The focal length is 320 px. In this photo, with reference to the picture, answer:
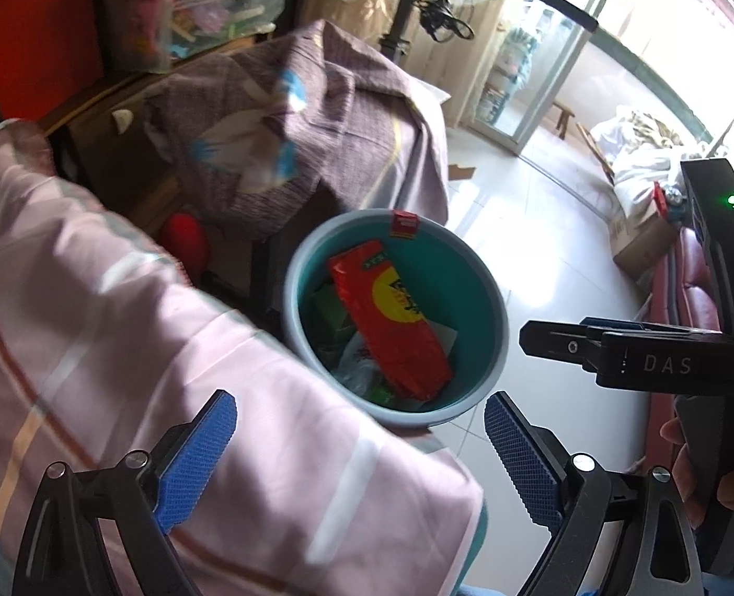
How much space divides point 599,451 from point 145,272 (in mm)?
1157

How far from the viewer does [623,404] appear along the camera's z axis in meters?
0.839

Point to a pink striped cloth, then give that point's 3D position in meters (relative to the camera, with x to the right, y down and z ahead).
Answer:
[106,366], at (-0.165, 0.042, 0.151)

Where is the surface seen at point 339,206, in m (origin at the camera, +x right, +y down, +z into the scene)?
(-0.032, -0.108, 0.369)

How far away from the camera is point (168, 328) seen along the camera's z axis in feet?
0.516

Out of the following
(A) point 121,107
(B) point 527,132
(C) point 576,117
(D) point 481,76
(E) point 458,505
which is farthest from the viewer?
(C) point 576,117

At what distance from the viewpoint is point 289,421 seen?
0.542ft

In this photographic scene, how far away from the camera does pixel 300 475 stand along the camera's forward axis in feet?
0.484

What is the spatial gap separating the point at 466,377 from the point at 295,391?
229 millimetres

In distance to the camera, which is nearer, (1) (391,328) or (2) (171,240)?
(1) (391,328)

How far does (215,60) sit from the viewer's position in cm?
33.4

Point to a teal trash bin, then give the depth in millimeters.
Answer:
(493, 335), 330 millimeters

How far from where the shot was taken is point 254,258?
570 mm

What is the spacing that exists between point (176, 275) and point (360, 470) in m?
0.177

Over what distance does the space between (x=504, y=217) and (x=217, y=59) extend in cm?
112.0

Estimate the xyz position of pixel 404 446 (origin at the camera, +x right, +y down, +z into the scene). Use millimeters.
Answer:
(24, 92, 183)

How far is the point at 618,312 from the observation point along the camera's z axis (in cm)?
107.0

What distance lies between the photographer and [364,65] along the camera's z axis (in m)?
0.402

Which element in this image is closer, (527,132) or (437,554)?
(437,554)
